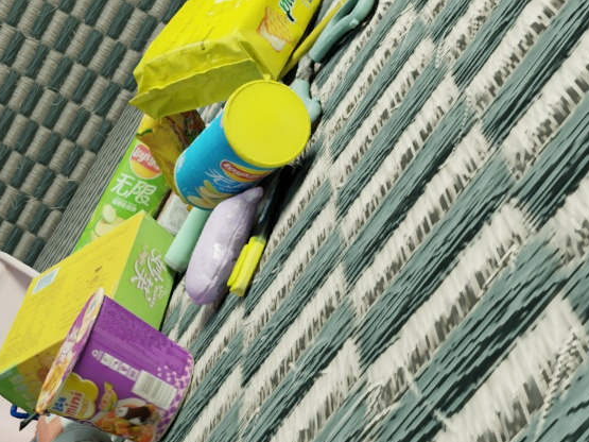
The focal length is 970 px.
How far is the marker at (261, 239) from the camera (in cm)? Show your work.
Edges: (290, 165), (233, 295)
Actual span across the view: about 11.5 cm
Span in the image = sqrt((290 - 233)^2 + (295 - 165)^2) = 142 px
Distance = focal length * actual span / span in the image = 970 * 11.5 / 142 = 78.6 cm
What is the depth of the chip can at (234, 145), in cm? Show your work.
Edges: (186, 203), (296, 93)
Actual span across the view: about 13.8 cm
Span in the image = sqrt((296 - 186)^2 + (203 - 93)^2) = 156 px
Distance = focal length * actual span / span in the image = 970 * 13.8 / 156 = 85.8 cm
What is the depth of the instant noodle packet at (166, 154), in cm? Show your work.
Edges: (178, 113), (178, 196)
Actual span across the view: about 9.2 cm
Span in the image = 196 - 113 = 83 px
Distance = focal length * actual span / span in the image = 970 * 9.2 / 83 = 107.5 cm
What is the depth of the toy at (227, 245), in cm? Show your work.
Edges: (250, 188), (198, 304)
Actual span across the view: about 10.9 cm
Span in the image = sqrt((250 - 198)^2 + (304 - 188)^2) = 127 px
Distance = focal length * actual span / span in the image = 970 * 10.9 / 127 = 83.3 cm
